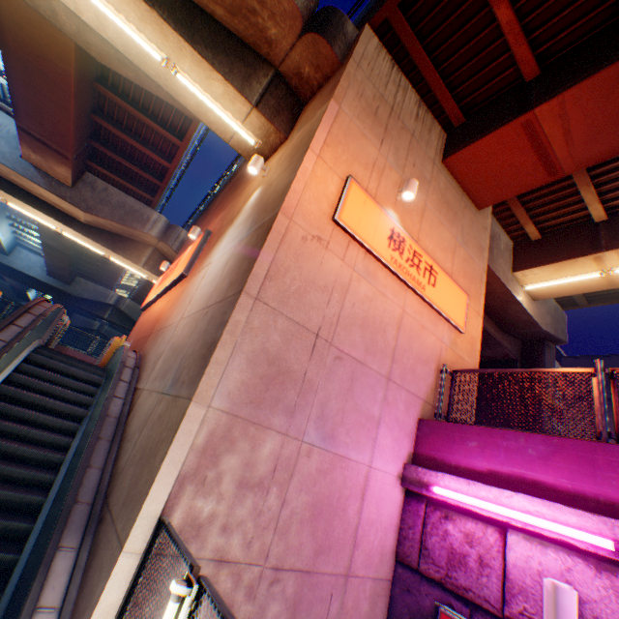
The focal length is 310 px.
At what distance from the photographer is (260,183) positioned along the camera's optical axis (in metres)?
7.51

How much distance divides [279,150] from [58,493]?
800 centimetres

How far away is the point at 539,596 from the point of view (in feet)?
12.1

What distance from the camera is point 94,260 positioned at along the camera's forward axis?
2817 cm

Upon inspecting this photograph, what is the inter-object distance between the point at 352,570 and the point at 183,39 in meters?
10.1

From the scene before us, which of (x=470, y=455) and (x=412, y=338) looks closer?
(x=470, y=455)

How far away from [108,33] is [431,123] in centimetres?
796

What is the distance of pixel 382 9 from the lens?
723cm

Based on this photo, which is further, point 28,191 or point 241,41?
point 28,191

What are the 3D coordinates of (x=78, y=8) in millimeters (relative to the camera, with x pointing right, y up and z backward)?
(-4775, 6236, -6406)

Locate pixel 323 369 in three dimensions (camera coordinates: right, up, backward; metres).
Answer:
(0.22, -0.95, -4.85)

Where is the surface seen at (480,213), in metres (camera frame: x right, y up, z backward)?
(5.27, 2.97, -9.55)

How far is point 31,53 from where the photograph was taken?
9422 mm

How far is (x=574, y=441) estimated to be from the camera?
13.7 feet

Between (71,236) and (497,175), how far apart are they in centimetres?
2011

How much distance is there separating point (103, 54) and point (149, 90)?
45.1 inches

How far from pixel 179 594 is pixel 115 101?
15057 mm

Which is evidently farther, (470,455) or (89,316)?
(89,316)

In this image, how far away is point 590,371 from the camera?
488 centimetres

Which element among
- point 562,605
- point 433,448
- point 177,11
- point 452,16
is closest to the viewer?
point 562,605

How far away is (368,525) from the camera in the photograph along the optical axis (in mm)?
4891

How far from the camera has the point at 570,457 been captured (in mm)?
4133

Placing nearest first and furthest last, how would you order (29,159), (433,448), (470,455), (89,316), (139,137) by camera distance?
(470,455) → (433,448) → (139,137) → (29,159) → (89,316)
